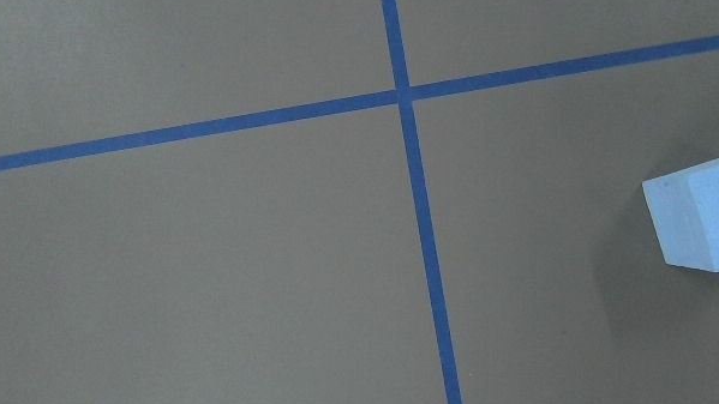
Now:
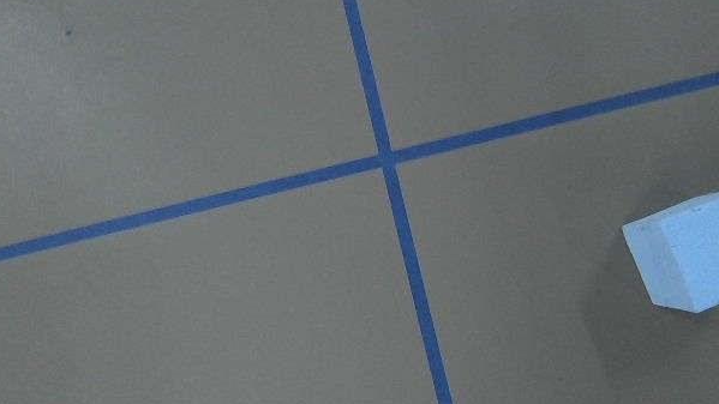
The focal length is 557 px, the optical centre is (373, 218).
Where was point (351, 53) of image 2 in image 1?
out of view
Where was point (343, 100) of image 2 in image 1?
[362, 28]
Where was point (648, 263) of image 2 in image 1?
[667, 220]
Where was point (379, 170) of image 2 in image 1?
[395, 106]
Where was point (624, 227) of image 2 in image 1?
[645, 182]
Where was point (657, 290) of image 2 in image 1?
[673, 249]
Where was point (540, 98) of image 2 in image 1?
[570, 42]
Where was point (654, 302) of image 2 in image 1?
[668, 261]
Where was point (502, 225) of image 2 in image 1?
[518, 173]
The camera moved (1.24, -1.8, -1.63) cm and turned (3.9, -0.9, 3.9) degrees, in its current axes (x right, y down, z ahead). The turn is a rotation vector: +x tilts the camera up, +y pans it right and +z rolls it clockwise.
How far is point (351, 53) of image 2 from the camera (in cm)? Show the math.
Same point in image 1: out of view, so can't triangulate
Estimated depth ≈ 42.0 cm
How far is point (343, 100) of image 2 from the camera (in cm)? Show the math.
Same point in image 1: (362, 28)
Lens distortion: small
With the camera's turn undone = (362, 28) rotated by (-3.9, 0.9, -3.9) degrees = (360, 70)
Shift in y = 70 - 100 = -30 px
Pixels from centre = 70 - 218 = -148 px
Depth = (focal length · move down - pixels from centre · move ahead) / shift = (557 · (-1.8) - (-148) · (-1.63)) / (-30) = (-1002.6 - 241.24) / (-30) = -1243.84 / (-30) = 41.5 cm
